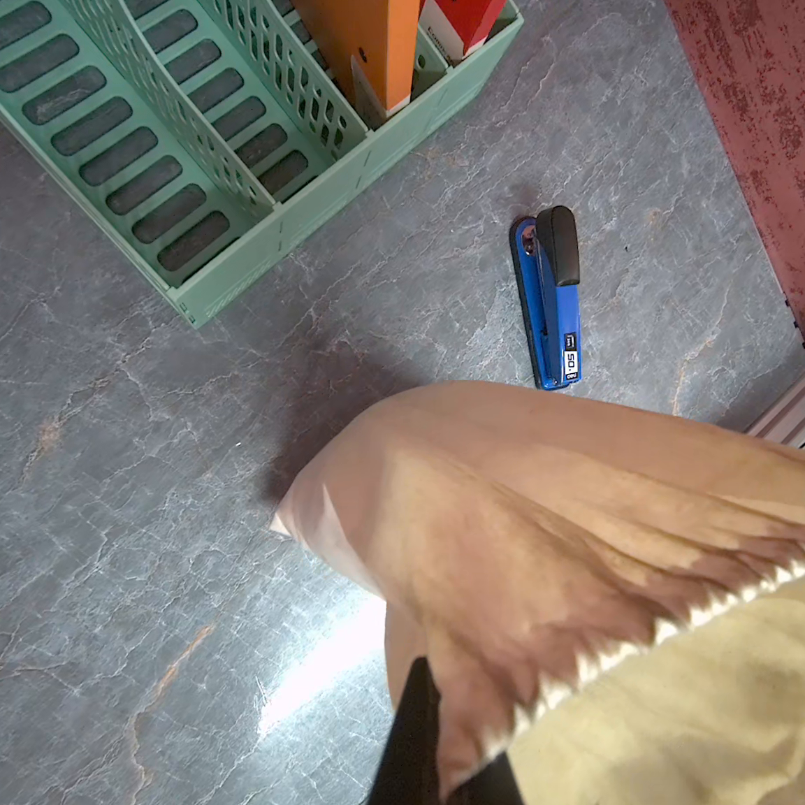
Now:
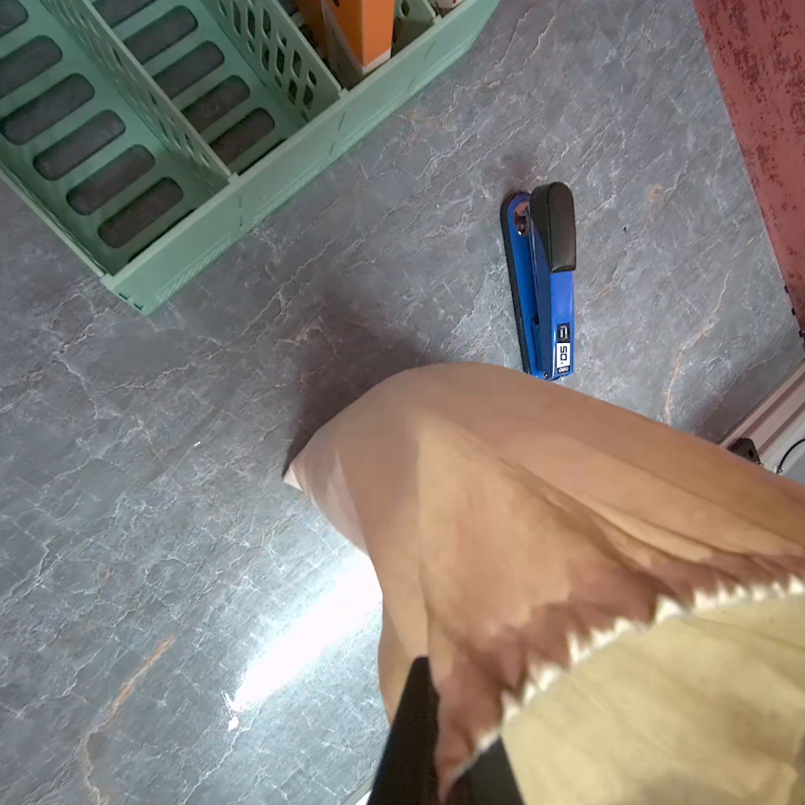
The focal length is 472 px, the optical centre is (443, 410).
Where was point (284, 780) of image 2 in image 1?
[313, 769]
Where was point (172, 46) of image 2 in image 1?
[222, 101]
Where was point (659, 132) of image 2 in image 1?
[655, 160]
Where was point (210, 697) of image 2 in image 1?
[246, 683]
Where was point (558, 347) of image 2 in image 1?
[566, 355]
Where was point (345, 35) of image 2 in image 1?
[371, 86]
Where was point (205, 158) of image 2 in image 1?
[252, 190]
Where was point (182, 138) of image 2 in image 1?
[233, 174]
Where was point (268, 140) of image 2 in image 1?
[303, 177]
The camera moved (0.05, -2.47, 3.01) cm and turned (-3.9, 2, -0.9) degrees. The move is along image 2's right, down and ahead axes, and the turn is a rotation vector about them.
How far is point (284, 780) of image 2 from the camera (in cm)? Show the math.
Match in image 1: (313, 769)
Lens distortion: small, but non-square pixels can throw off triangulation
Estimated depth ~ 36.1 cm
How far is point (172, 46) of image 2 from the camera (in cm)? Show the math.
Match in image 1: (222, 101)
Lens distortion: small, but non-square pixels can throw off triangulation
Estimated depth ~ 31.1 cm
